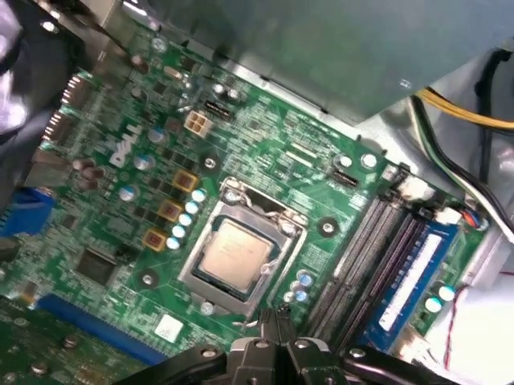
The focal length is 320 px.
To place the motherboard seen at (211, 206) at the chip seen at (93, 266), the robot would have to move it horizontally to the left in the image.
Vertical direction in the photo, the chip to the motherboard seen at (211, 206): up.
